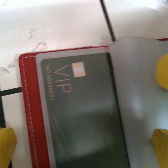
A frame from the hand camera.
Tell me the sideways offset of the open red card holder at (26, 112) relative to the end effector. Looks like 3.9 cm left.
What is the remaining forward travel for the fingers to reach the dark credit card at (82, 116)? About 0.8 cm along the axis.
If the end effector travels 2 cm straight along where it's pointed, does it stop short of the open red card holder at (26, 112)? No.
